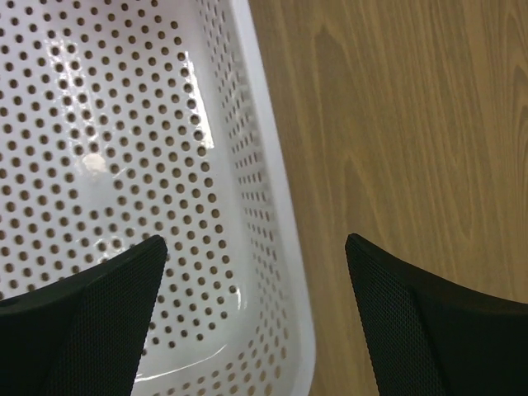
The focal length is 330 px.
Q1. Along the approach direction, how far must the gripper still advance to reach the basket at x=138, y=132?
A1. 11.4 cm

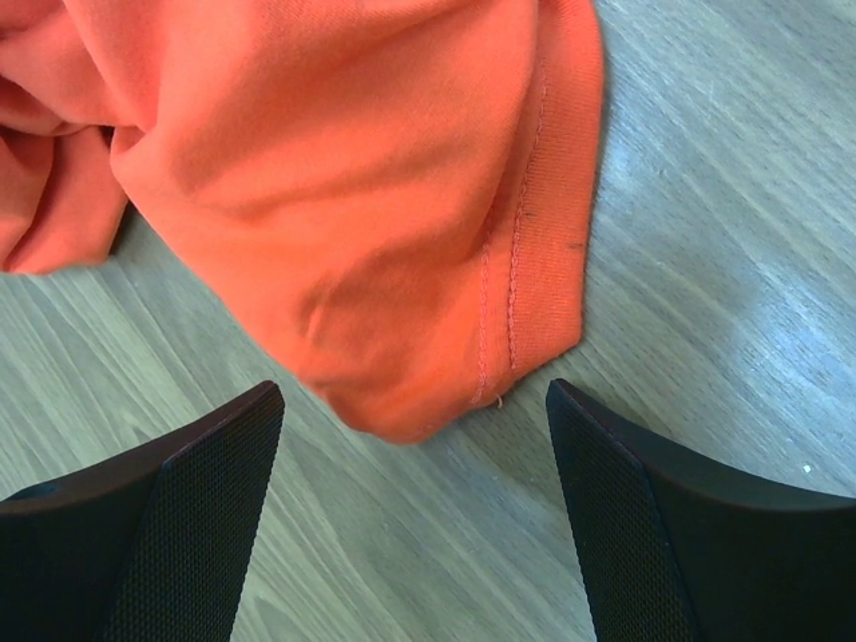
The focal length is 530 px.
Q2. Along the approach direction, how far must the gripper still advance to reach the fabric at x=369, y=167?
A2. 3.6 cm

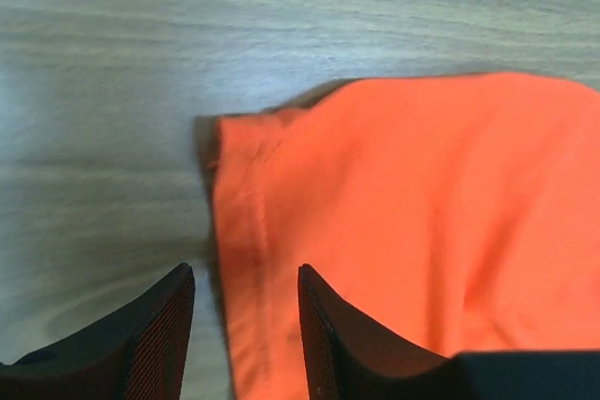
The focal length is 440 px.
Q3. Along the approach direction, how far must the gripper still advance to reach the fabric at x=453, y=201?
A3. 5.2 cm

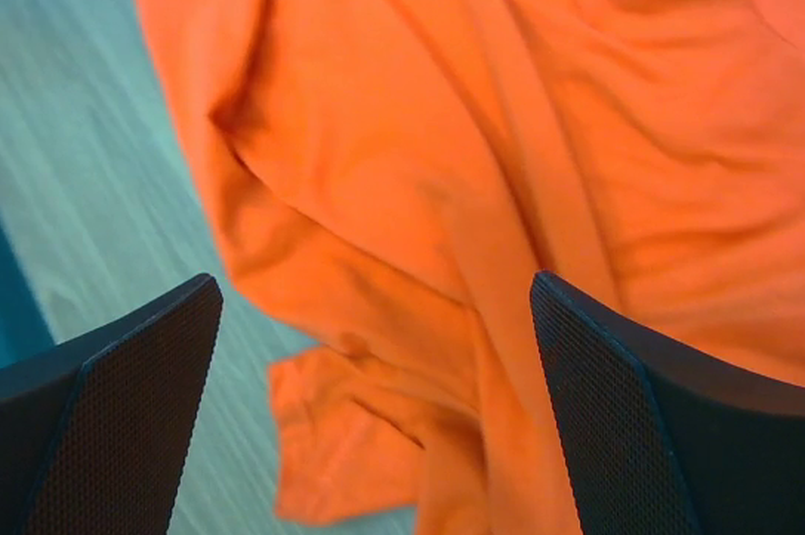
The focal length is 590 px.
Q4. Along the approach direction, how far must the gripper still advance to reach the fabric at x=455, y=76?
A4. 16.1 cm

